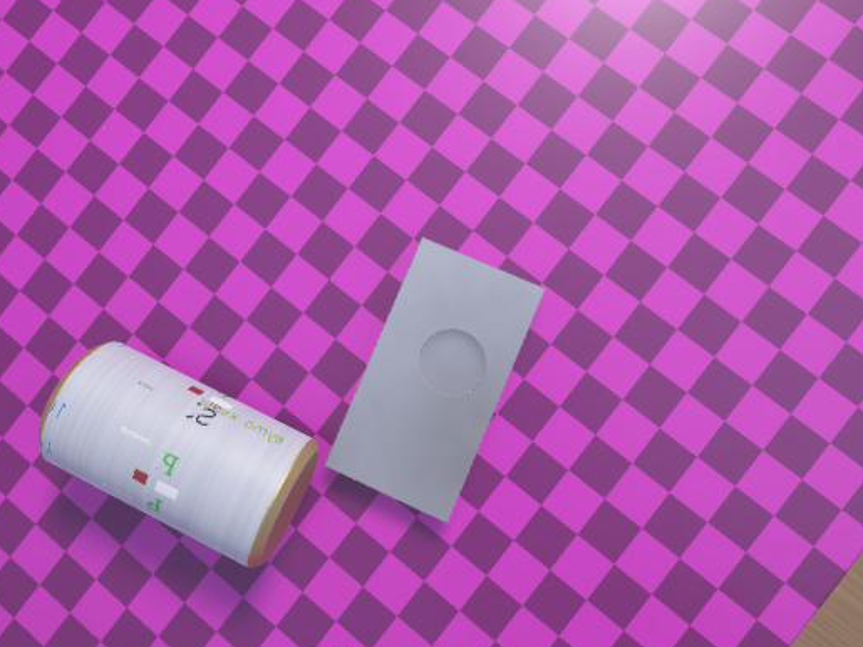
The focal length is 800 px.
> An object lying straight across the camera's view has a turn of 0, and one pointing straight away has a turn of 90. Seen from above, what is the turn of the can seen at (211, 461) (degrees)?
25°.
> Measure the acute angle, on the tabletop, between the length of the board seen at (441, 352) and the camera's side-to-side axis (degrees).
67°.
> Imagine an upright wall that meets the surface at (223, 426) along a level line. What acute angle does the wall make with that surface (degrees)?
40°.
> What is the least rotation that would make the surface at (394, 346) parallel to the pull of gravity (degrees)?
90°.
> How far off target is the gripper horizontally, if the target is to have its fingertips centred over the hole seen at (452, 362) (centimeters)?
5 centimeters.
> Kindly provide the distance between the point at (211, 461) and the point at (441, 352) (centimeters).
12 centimeters.
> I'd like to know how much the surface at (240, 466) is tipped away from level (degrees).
26°.
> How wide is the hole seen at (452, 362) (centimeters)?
3 centimeters.
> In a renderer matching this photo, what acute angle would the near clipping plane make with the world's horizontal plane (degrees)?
4°.
